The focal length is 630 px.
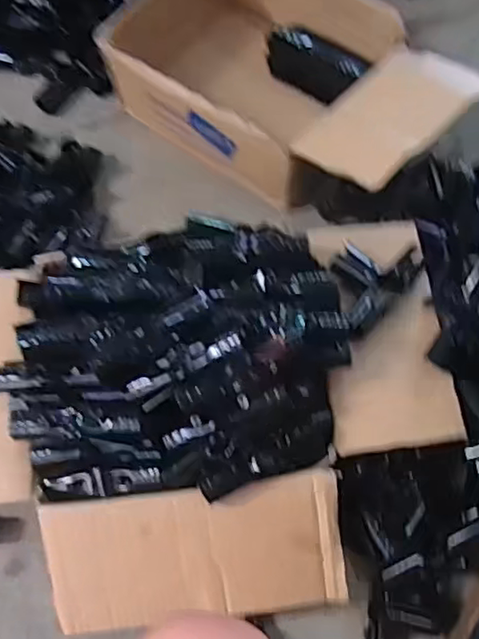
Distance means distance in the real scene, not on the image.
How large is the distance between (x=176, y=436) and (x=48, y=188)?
46.8 cm

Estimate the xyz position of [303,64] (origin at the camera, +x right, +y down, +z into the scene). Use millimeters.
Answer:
(97, -380, 975)

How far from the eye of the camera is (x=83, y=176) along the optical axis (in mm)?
943

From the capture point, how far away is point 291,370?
23.14 inches

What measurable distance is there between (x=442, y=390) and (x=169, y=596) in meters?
0.35

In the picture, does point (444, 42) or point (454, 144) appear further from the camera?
point (444, 42)

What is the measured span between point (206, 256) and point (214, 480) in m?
0.23

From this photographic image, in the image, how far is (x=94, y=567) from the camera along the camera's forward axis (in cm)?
62.8

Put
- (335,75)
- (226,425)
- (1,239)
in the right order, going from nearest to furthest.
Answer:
1. (226,425)
2. (1,239)
3. (335,75)

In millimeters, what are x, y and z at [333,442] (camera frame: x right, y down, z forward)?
(96, 126, 628)

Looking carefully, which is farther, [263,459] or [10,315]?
[10,315]

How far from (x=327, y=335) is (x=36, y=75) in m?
0.70

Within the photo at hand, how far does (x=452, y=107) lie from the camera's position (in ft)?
2.47

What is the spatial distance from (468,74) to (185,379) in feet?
1.71

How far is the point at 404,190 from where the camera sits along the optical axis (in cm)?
83.1

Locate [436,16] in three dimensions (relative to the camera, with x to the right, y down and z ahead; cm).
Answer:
(32.0, -48.7, 104.1)

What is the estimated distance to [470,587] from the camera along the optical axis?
66.5 centimetres

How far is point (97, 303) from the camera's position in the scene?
65.2 centimetres

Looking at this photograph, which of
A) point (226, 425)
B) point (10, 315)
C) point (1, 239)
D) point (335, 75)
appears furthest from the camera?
point (335, 75)

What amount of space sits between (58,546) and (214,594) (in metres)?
0.17

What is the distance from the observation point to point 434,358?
0.65 meters

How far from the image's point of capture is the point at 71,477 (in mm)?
652
